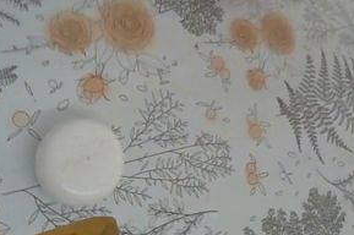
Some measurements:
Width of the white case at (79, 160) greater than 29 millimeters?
Yes.

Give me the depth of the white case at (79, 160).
266 millimeters.

